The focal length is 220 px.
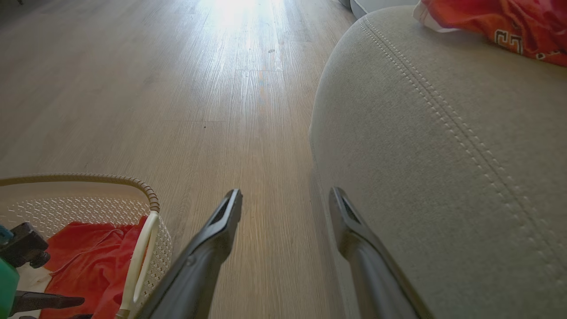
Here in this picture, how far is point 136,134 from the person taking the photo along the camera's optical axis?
0.573 metres

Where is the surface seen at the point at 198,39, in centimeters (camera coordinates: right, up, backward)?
(-37.6, 53.2, -96.5)

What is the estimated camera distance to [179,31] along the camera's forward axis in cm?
100.9

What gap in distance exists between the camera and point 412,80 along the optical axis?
0.611 feet

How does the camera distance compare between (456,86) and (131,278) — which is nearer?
(456,86)

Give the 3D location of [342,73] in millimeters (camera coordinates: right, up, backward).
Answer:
(77, 111, -283)

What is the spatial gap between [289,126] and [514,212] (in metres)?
0.543

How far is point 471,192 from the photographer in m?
0.129

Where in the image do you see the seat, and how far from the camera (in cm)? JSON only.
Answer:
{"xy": [443, 154], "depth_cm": 14.8}

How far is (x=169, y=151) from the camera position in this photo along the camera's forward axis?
0.543 metres

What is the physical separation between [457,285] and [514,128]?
0.338ft

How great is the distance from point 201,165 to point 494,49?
518mm

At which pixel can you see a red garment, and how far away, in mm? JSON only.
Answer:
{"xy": [509, 22], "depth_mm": 172}

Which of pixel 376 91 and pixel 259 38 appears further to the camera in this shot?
pixel 259 38

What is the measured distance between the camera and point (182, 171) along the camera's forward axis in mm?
506

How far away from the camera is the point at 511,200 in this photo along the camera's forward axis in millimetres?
114

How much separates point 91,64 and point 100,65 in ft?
0.140

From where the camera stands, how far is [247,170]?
1.705 ft
